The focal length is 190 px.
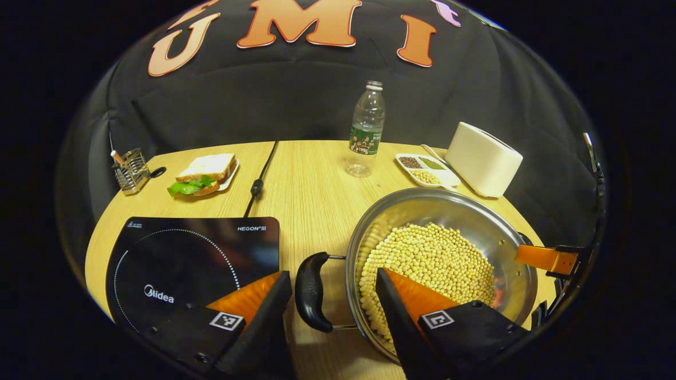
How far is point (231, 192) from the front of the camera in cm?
30.7

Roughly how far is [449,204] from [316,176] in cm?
26.3

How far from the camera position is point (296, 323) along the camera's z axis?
0.471 ft

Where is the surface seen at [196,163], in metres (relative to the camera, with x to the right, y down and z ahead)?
(-0.311, -0.069, 0.312)

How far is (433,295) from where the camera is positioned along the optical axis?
0.09m

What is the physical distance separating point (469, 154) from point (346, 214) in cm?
41.4

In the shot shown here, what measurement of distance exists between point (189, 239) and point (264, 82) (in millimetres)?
482

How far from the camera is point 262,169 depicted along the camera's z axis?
38.7 cm

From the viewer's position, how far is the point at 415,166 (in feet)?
1.49

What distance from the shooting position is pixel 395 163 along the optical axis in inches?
18.86

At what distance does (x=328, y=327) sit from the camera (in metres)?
0.10

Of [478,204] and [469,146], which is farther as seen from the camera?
[469,146]

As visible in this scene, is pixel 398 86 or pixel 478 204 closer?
pixel 478 204

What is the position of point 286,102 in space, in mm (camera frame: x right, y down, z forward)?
(-145, -291, 460)

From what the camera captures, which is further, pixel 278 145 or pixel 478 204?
pixel 278 145

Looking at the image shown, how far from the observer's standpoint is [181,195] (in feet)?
0.91

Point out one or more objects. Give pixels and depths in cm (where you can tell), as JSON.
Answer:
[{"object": "wire holder", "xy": [129, 170]}, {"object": "black induction cooktop", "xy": [181, 257], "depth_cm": 13.1}, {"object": "white toaster", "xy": [483, 158], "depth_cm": 36.4}, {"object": "clear water bottle", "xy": [367, 131]}, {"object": "plate", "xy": [228, 181], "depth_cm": 31.8}, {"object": "steel pot", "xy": [456, 214], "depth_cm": 24.2}]

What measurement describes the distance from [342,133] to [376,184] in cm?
27.4
